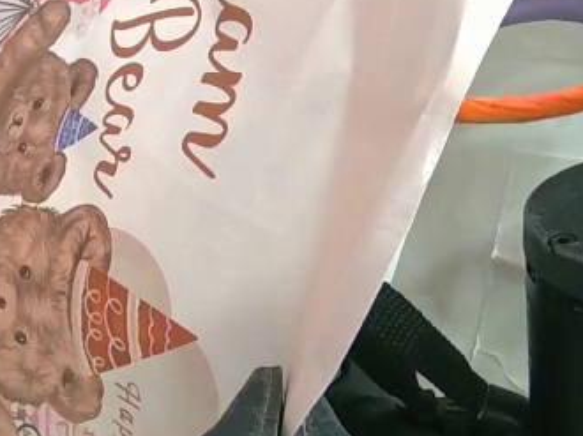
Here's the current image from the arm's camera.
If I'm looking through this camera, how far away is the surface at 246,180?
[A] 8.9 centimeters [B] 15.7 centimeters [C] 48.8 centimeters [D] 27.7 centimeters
B

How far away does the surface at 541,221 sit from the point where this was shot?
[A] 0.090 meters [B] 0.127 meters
B

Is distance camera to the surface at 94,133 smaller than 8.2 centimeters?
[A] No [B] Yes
A

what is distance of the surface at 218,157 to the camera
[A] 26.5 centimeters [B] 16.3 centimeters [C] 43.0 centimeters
B

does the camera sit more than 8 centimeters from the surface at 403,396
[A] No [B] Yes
B

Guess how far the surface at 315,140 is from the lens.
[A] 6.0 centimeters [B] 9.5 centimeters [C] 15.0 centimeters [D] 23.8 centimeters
C

